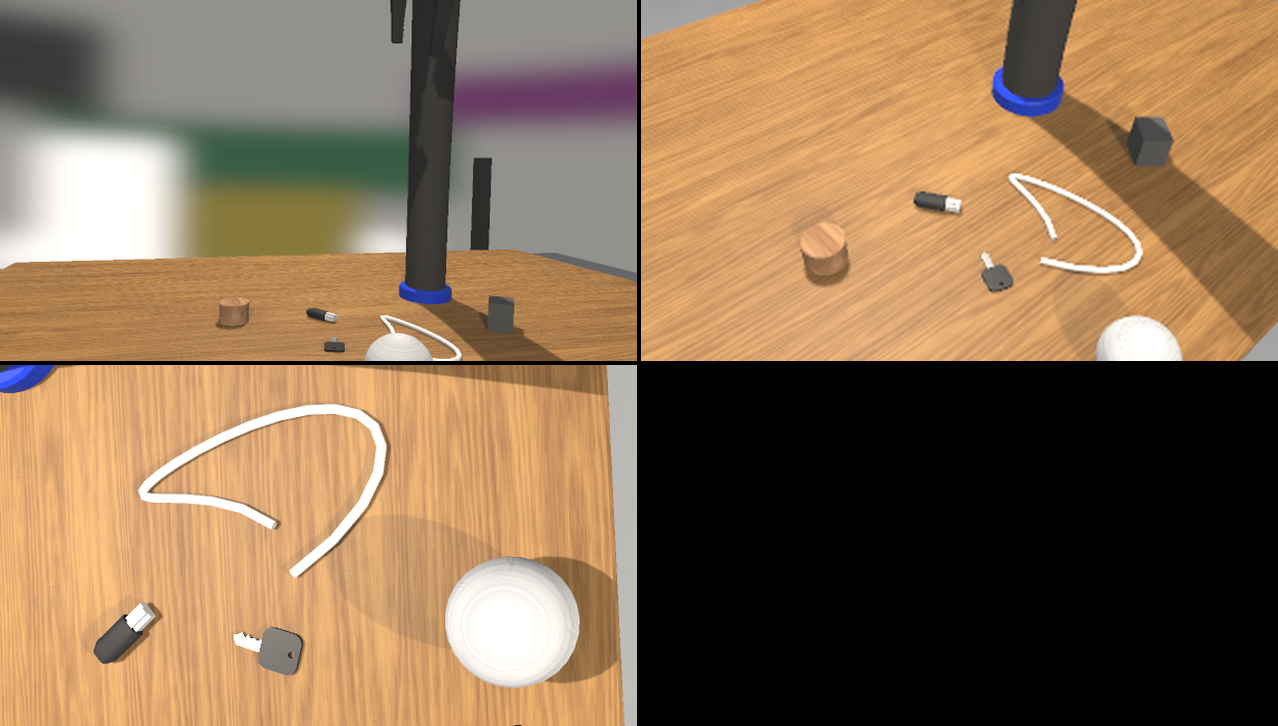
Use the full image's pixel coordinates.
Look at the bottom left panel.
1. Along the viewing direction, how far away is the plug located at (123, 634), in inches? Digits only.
21.2
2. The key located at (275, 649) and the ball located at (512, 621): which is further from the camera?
key
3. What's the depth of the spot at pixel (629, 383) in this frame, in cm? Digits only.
124.0
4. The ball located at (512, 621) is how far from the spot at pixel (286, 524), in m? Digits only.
0.163
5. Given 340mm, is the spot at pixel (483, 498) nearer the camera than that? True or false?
false
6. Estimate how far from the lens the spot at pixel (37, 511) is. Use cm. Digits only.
57.3
